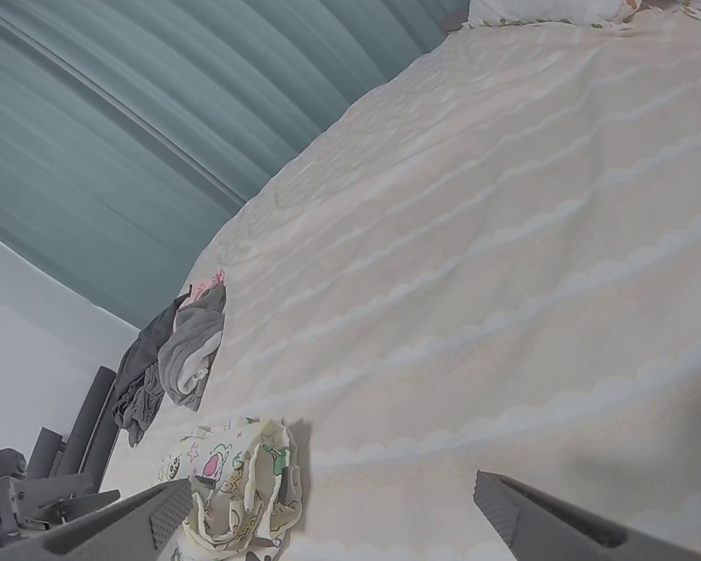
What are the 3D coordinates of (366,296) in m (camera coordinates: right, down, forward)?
(0.018, 0.018, 0.332)

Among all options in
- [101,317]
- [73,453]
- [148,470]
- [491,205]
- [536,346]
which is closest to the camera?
[536,346]

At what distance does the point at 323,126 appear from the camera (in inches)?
56.27

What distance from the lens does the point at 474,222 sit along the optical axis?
29.0 centimetres

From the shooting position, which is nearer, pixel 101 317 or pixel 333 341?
pixel 333 341

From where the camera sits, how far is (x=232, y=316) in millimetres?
596

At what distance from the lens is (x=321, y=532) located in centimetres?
18.1

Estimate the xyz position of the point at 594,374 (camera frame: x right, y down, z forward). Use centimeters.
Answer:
(14.6, 4.9, 14.4)

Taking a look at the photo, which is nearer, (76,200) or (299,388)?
(299,388)

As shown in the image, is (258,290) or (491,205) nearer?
(491,205)

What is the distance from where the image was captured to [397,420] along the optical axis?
0.211 m

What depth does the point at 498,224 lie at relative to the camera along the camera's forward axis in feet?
0.871

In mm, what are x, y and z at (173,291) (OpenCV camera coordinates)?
(-1317, 48, 2028)

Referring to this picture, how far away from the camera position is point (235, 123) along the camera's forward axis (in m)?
1.386

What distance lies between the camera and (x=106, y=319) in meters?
2.054

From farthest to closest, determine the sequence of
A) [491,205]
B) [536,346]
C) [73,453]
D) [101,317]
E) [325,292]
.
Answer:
[101,317] > [73,453] > [325,292] > [491,205] > [536,346]

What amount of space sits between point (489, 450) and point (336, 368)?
0.558 ft

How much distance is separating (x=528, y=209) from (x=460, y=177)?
12.0 centimetres

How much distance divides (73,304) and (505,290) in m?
2.900

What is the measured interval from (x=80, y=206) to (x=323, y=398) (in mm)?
2185

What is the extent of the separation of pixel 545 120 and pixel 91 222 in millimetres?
2315

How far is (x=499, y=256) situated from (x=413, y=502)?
20.3cm

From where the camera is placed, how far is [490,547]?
0.117 m
